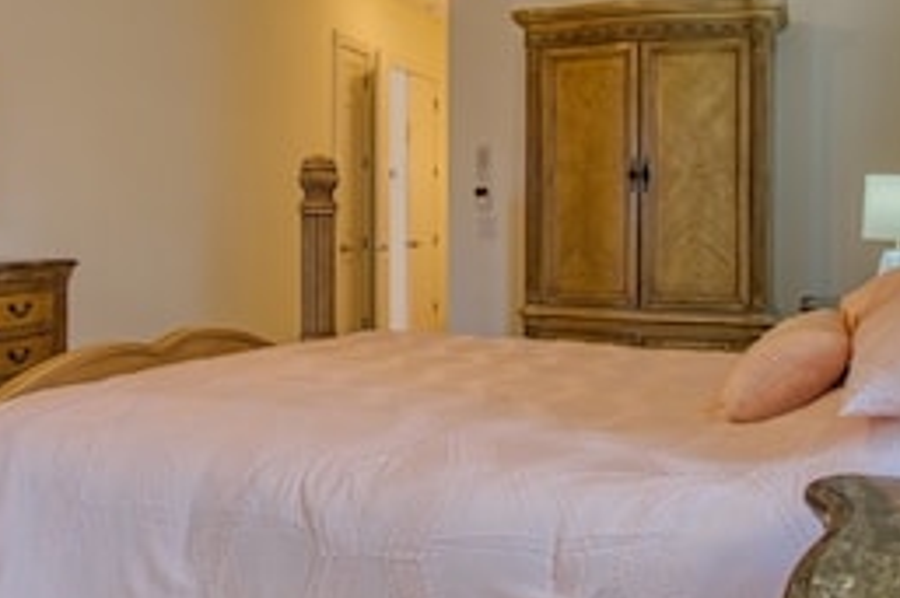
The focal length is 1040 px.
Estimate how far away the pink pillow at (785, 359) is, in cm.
181.4
